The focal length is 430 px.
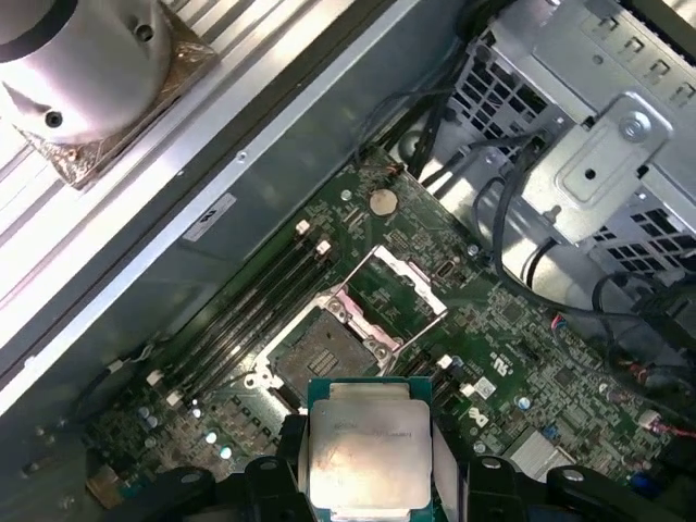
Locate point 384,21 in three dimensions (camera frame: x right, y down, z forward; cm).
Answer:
(1.6, -9.9, 17.3)

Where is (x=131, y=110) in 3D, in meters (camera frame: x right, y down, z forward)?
(-0.166, -0.120, 0.331)

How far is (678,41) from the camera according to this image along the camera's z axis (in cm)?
23.3

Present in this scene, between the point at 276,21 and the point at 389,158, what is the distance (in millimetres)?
156

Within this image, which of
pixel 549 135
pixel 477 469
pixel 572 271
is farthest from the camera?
pixel 572 271

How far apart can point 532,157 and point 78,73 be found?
29.5cm

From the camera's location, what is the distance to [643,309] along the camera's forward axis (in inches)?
10.18

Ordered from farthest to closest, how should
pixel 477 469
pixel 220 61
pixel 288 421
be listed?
pixel 220 61 > pixel 288 421 > pixel 477 469

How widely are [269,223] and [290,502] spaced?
0.218 meters

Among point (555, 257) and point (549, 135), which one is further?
point (555, 257)

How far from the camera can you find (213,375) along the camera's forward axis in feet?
1.007

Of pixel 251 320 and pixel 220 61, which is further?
pixel 220 61

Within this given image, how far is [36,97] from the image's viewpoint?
0.965 ft

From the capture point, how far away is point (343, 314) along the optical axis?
12.18 inches

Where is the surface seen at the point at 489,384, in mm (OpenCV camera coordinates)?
(103, 85, 307)

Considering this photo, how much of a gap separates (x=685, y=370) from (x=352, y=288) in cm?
23.0

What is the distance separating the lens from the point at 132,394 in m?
0.312

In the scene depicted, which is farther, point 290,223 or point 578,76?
point 290,223

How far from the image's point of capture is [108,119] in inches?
12.82

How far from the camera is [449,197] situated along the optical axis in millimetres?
331

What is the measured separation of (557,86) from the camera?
24.0cm

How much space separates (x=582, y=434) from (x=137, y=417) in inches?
12.57

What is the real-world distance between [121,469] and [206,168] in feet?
0.812
